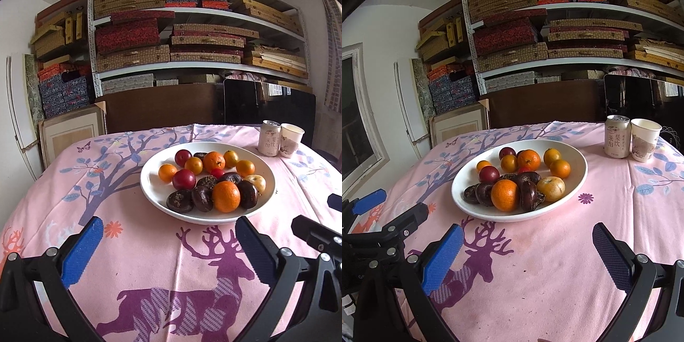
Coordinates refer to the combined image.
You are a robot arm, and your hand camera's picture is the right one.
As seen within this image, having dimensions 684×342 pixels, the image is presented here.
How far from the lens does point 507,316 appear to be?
0.119 metres

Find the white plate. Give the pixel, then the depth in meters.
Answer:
[577,157], 0.293 meters

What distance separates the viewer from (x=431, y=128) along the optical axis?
1385 millimetres

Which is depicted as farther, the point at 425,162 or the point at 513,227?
the point at 425,162

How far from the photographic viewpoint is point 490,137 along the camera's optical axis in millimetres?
570

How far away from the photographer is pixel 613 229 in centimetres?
17.5

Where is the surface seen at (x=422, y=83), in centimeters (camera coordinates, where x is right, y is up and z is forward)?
(-91.5, 87.7, 125.9)

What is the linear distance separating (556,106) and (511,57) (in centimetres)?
49.2

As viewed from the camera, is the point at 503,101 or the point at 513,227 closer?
the point at 513,227

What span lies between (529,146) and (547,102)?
0.804 m

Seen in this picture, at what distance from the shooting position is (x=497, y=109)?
1.192 meters

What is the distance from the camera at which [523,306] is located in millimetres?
126

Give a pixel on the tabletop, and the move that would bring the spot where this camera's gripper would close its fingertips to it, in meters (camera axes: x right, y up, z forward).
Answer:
[553,276], offset (0.030, -0.074, 0.023)

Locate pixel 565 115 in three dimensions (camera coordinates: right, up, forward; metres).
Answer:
(0.363, 0.389, 1.048)

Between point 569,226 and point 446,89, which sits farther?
point 446,89

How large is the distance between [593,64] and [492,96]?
815mm

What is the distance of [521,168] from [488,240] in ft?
0.458

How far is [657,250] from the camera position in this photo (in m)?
0.120

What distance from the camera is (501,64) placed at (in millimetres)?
1007
